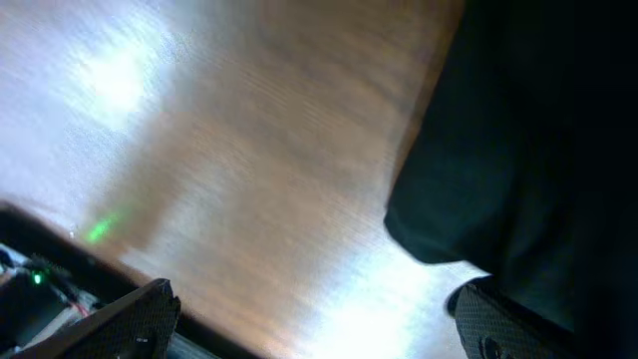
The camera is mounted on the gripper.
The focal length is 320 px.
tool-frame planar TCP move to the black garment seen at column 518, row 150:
8.1 centimeters right; 2.8 centimeters up
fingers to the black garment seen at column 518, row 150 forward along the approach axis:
5.1 centimeters
